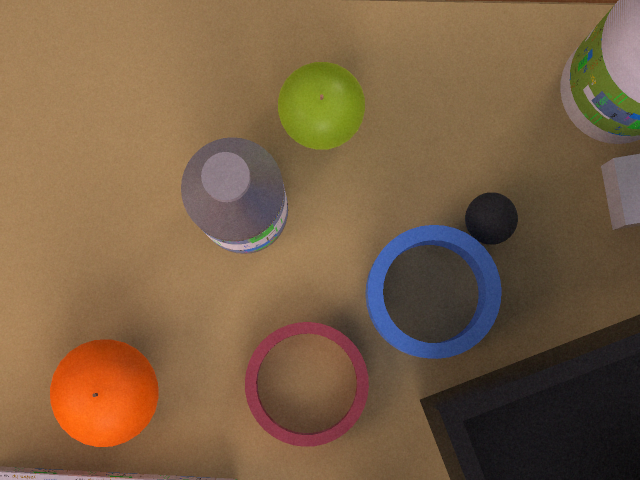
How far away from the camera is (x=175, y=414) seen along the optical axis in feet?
3.42

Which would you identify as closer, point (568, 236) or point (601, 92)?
point (601, 92)

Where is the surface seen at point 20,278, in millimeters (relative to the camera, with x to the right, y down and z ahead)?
(-231, 30, 1050)

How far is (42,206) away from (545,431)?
424 millimetres

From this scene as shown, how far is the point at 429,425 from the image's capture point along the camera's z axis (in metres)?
1.04

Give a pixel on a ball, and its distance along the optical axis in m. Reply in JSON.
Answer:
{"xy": [491, 218], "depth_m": 1.014}

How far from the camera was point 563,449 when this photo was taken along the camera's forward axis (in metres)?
1.04

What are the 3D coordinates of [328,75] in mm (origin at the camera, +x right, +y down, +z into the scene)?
(6, -122, 1005)

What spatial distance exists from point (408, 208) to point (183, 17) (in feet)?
0.76

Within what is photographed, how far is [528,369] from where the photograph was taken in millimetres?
927

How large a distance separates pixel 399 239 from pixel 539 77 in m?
0.18

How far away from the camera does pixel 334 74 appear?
100.7cm

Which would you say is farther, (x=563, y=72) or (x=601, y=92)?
(x=563, y=72)

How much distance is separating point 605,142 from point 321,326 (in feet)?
0.87

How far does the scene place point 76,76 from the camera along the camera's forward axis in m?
1.06

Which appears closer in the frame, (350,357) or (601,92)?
(601,92)

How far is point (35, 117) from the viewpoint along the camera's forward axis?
3.478 ft

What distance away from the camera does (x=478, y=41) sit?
1.06 m
